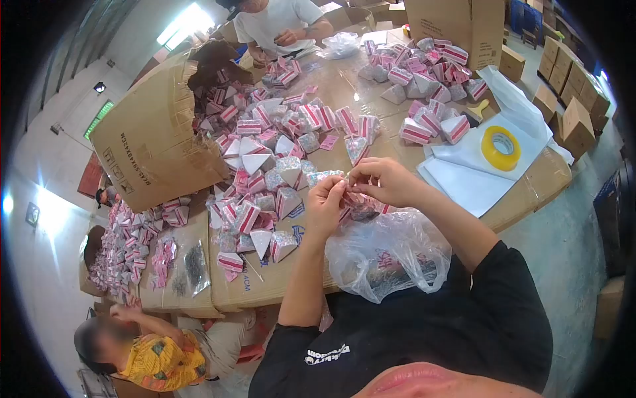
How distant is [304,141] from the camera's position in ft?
2.050

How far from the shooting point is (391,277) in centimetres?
41.4

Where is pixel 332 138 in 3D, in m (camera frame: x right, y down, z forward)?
(0.033, -0.242, 0.655)

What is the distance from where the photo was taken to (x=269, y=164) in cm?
62.6

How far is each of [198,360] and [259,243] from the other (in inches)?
26.88

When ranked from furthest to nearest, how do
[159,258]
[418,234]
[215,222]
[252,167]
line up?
[159,258] > [215,222] > [252,167] > [418,234]

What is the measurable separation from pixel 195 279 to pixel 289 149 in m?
0.621

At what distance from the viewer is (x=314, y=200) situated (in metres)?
0.366

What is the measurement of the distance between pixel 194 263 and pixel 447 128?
3.315 ft

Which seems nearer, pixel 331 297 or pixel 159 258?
pixel 331 297

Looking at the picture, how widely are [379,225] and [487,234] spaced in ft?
0.743

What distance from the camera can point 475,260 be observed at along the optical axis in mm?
299

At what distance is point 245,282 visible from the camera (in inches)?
23.48

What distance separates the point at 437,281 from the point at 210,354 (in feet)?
3.230

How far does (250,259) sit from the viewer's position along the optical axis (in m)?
0.623

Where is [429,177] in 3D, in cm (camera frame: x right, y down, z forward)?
(28.5, -9.0, 48.8)

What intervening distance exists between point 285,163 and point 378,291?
16.07 inches

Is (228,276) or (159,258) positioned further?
(159,258)

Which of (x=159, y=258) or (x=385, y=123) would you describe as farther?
(x=159, y=258)

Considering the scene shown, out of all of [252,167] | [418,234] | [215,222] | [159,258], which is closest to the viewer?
[418,234]

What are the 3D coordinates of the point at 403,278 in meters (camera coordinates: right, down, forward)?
(0.176, 0.148, 0.405)

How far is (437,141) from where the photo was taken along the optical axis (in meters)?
0.520

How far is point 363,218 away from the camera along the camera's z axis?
50.4 cm
